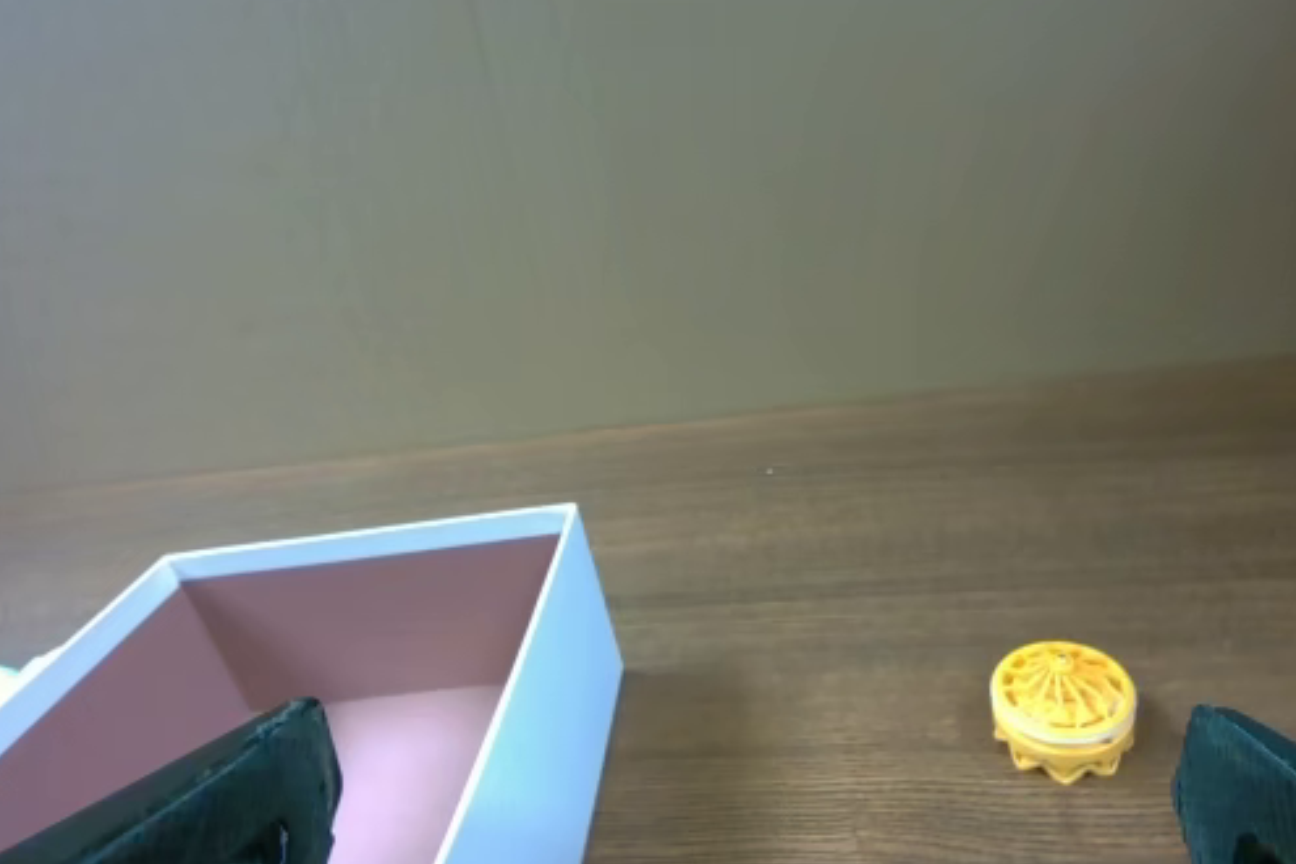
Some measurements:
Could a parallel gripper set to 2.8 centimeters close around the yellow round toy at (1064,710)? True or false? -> False.
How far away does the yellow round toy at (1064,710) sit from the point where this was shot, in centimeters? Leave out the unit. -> 30.4
